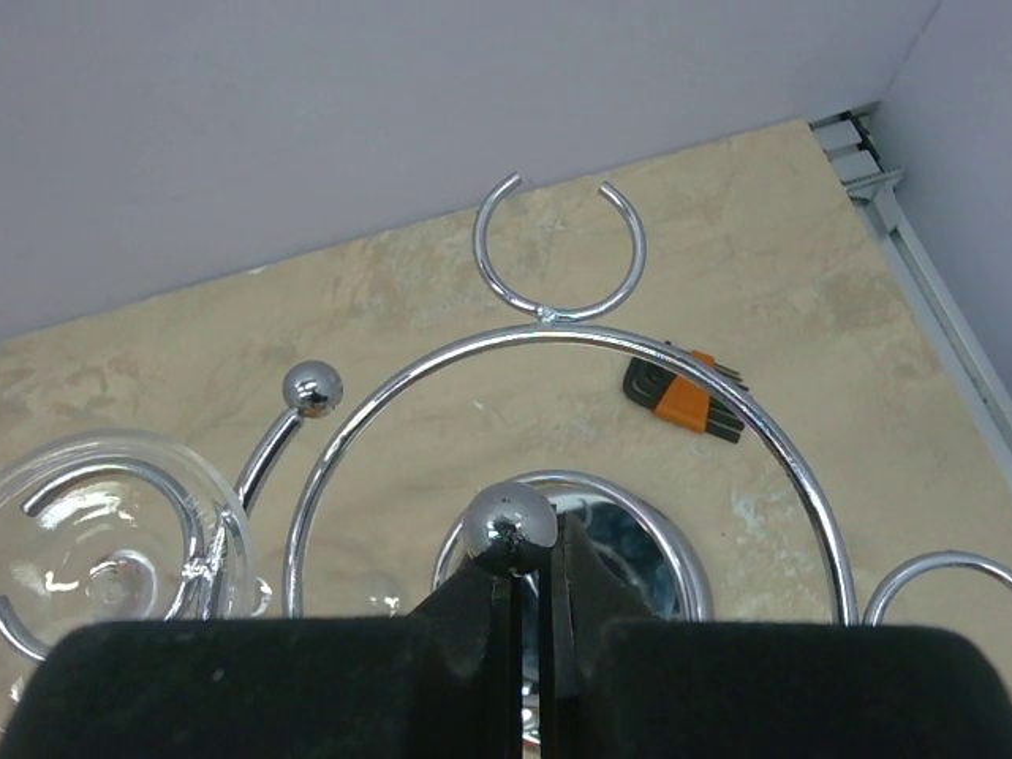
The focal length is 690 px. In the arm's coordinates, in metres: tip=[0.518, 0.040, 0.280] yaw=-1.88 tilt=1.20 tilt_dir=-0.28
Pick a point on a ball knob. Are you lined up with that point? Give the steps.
Ball knob: pixel (508, 533)
Where the gripper would land if lowered straight down: (569, 606)
Offset right in the image ≈ -0.002 m
Offset up in the image ≈ -0.009 m (measured parallel to the ground, though from here the point appears above the landing spot)
Image right, in the arm's axes = (cos(yaw), sin(yaw)) = (cos(-1.88), sin(-1.88)) = (-0.304, -0.953)
Image up, in the arm's axes = (-sin(yaw), cos(yaw)) = (0.953, -0.304)
Move = offset right × image right + offset up × image up = -0.002 × (-0.304, -0.953) + (-0.009) × (0.953, -0.304) = (-0.008, 0.005) m
Goal = tip + move = (0.518, 0.040) + (-0.008, 0.005) = (0.510, 0.045) m
Length of the move = √((-0.008)² + 0.005²) = 0.009 m
Lined up (within 0.02 m)? 0.009 < 0.02, so yes
